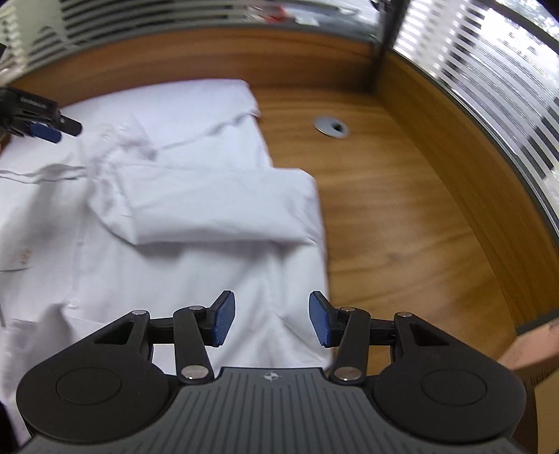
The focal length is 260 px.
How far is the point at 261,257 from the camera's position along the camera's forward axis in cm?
25.8

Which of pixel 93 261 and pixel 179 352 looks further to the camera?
pixel 93 261

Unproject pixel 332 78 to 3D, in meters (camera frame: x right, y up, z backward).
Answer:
(0.132, 0.355, -0.478)

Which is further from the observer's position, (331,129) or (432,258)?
(331,129)

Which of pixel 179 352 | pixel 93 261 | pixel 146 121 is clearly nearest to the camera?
pixel 179 352

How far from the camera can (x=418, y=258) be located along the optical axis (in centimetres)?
29.0

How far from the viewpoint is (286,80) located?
464 mm

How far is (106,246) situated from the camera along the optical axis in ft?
0.792

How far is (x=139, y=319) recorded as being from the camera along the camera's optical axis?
0.261 feet

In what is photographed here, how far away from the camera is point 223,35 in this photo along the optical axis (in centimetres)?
35.5

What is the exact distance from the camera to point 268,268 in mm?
254

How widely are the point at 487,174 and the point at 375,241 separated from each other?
0.241 m

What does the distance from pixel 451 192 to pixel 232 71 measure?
18.35 inches

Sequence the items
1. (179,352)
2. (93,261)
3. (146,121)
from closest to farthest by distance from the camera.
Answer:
(179,352) → (93,261) → (146,121)

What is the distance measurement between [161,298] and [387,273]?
0.804ft

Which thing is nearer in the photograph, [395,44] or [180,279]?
[180,279]

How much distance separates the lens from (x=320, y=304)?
10.9 cm

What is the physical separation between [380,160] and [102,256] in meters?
0.414

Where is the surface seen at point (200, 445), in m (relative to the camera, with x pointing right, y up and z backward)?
(-0.013, -0.038, -0.035)

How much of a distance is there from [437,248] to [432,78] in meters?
0.323

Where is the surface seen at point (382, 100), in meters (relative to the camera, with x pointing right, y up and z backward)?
(0.250, 0.316, -0.489)

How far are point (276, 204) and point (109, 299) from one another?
0.651 ft

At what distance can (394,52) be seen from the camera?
40.1cm
